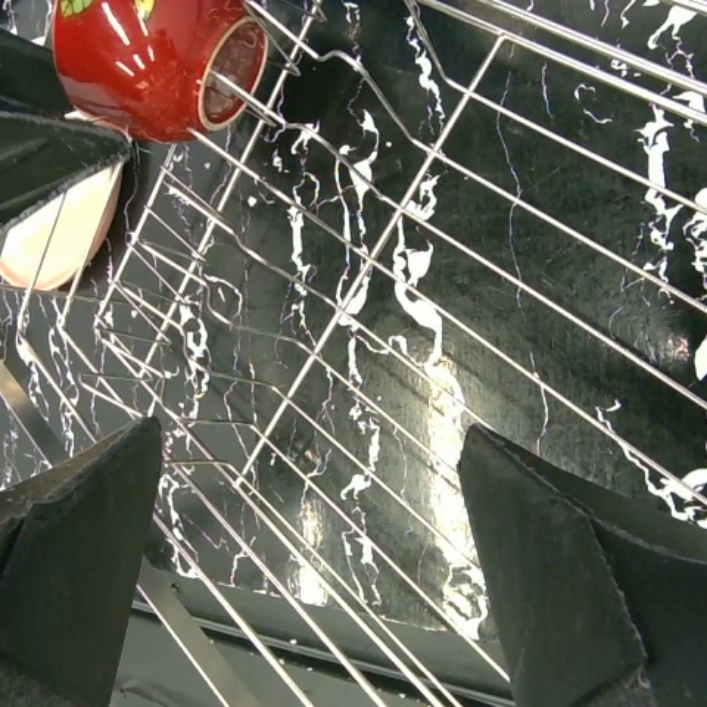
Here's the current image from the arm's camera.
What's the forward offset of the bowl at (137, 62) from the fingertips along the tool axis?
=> Estimated 18.6 centimeters.
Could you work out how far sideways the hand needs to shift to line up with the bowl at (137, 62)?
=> It comes to 7.6 centimeters to the left.
